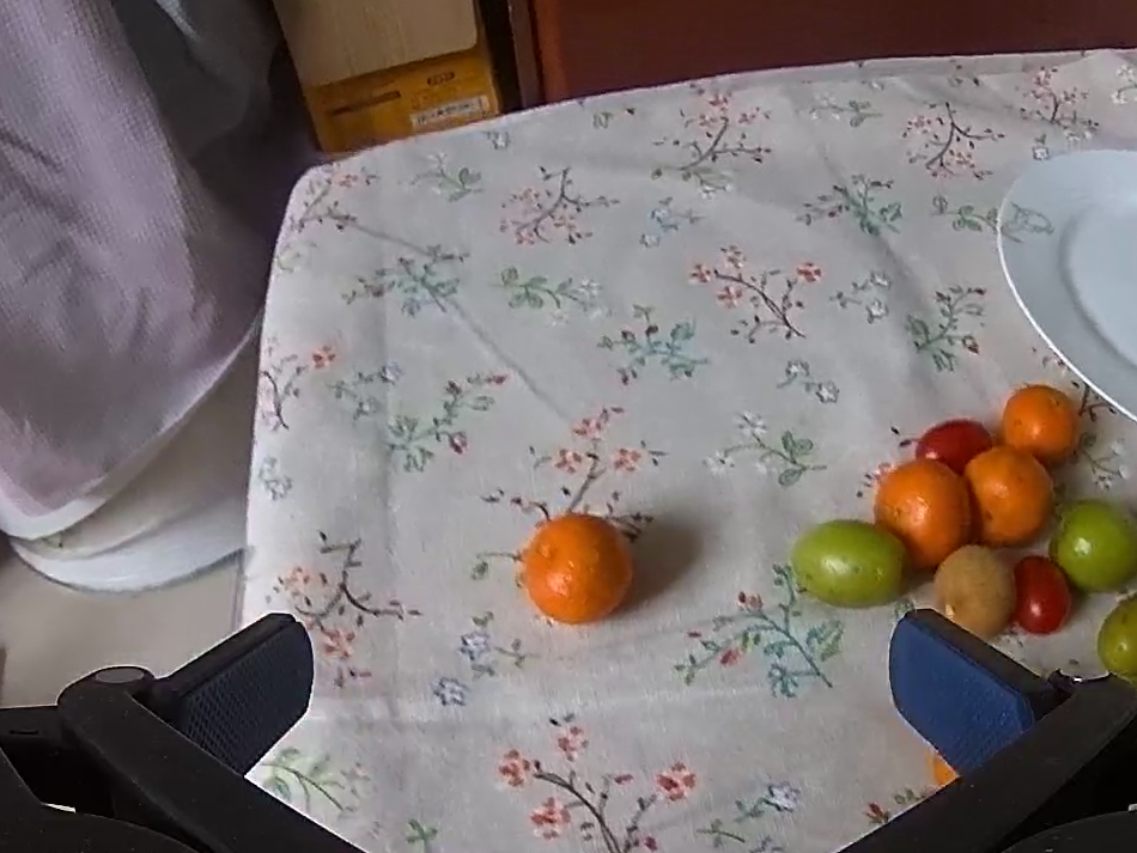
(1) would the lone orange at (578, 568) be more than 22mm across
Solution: yes
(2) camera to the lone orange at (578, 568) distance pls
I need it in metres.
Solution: 0.257m
